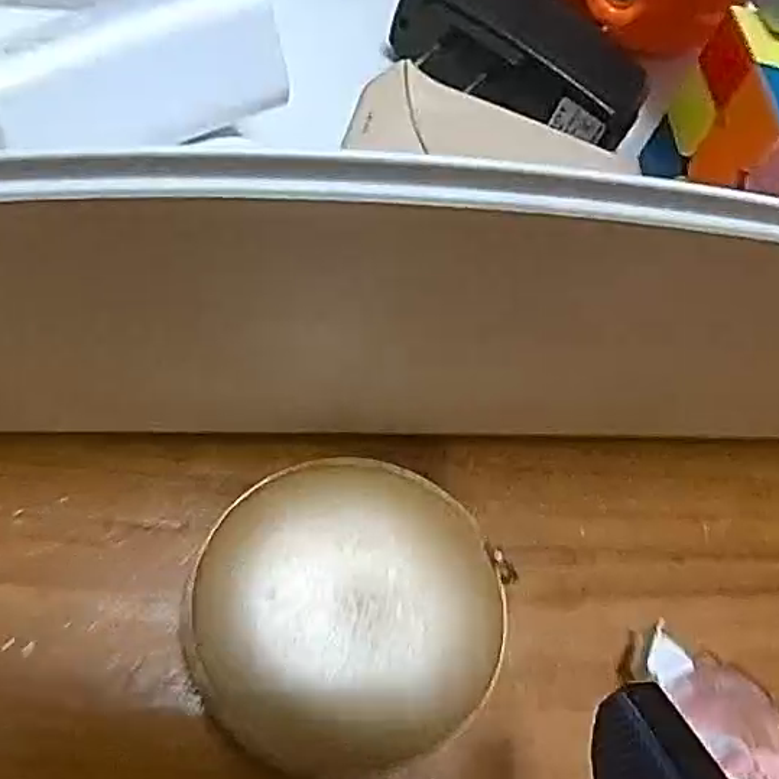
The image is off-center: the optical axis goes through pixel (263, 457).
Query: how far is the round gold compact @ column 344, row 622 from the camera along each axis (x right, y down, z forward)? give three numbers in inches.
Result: (0.4, 1.0, 5.4)
